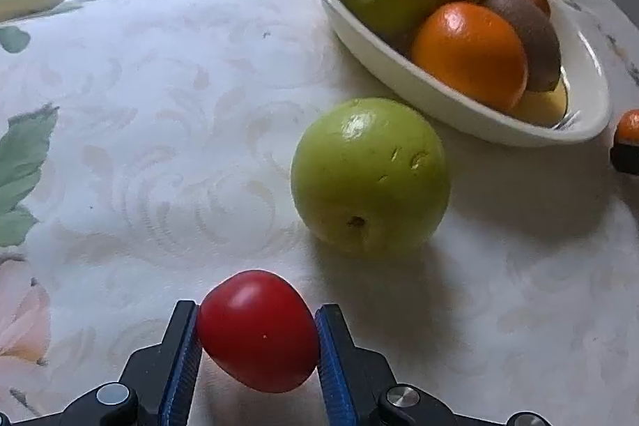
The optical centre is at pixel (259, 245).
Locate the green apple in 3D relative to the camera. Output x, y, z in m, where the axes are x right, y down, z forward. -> (0.031, -0.008, 0.119)
